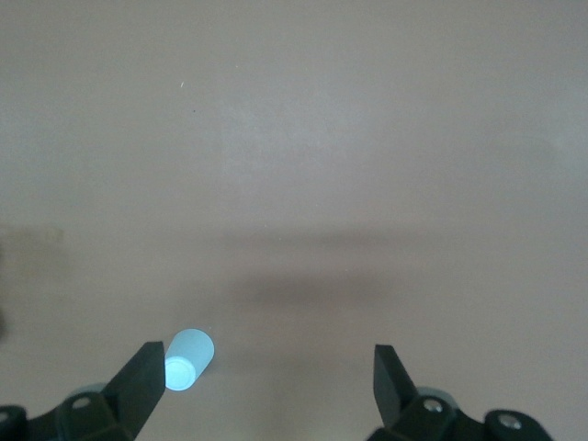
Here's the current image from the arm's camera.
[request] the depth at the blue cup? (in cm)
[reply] About 54.7 centimeters.
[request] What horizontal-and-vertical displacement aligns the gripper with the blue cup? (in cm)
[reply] Translate 14.9 centimeters to the left and 18.4 centimeters down.
